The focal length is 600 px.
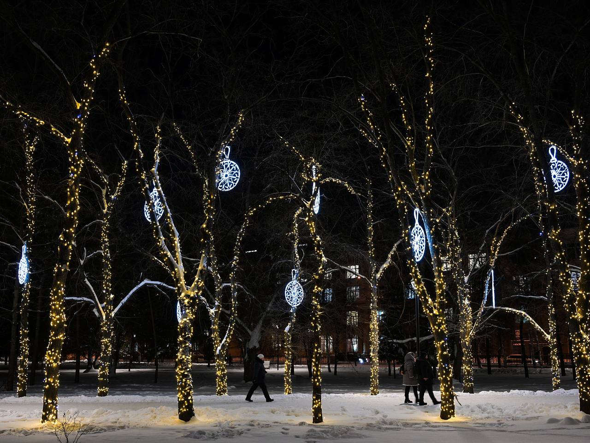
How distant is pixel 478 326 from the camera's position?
2703cm

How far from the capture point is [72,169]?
13.5 metres

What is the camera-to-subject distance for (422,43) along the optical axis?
14664 mm

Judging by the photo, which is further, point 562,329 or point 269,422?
point 562,329

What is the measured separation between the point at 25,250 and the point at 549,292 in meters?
19.3

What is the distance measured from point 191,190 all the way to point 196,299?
9.14 metres

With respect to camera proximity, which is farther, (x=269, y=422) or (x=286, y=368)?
(x=286, y=368)

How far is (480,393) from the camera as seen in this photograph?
73.3 feet

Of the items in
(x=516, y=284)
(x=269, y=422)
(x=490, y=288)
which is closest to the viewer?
(x=269, y=422)

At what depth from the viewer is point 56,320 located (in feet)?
43.1

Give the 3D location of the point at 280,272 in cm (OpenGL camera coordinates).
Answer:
(-83, -284, -3341)

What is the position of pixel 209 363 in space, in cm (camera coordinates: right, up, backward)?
(-906, -1502, -6400)

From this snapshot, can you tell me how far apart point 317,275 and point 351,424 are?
10.8 feet

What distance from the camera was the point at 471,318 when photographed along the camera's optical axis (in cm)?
2539

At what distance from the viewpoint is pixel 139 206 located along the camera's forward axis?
91.0 feet

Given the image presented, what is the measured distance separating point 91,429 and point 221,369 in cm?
1037

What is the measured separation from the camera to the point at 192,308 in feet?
44.1

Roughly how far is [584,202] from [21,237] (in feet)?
67.9

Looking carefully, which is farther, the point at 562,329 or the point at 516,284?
the point at 562,329

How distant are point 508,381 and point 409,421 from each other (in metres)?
24.8

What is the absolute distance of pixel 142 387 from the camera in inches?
1242

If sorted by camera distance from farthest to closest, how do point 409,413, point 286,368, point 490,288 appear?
point 490,288, point 286,368, point 409,413

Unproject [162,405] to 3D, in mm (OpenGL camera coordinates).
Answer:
(-3949, -5455, -17938)
